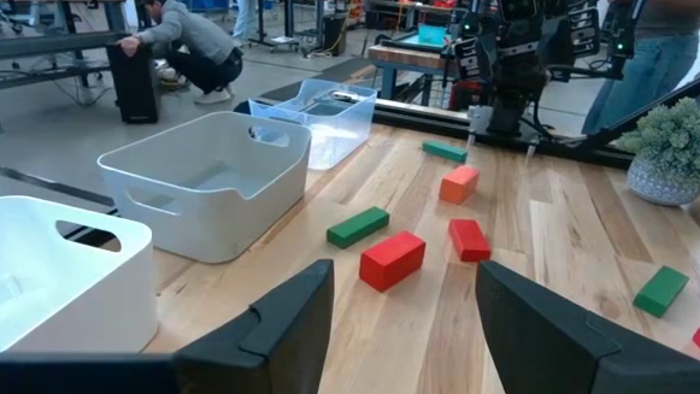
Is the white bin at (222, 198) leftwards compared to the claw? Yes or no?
Yes.
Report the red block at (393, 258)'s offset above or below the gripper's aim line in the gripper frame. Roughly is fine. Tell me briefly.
It's 0.10 m down in the gripper's frame.
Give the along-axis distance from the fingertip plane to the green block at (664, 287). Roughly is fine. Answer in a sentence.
In the gripper's forward direction, the gap from the tips to the green block at (664, 287) measures 0.23 m.
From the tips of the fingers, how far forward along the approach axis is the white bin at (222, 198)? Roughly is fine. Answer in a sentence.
The remaining forward travel before the fingers are even with the white bin at (222, 198) is 0.21 m.
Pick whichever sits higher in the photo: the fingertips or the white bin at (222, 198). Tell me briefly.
In the photo, the white bin at (222, 198) appears higher than the fingertips.
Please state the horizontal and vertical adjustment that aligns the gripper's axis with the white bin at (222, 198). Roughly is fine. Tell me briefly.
You'd move 0.14 m left and 0.04 m down.
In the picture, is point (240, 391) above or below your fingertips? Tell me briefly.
Point (240, 391) appears below the fingertips in the picture.
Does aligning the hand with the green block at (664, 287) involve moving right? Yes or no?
Yes.
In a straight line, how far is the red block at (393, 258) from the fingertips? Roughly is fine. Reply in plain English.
Straight-line range from the fingertips to the red block at (393, 258): 0.24 m.
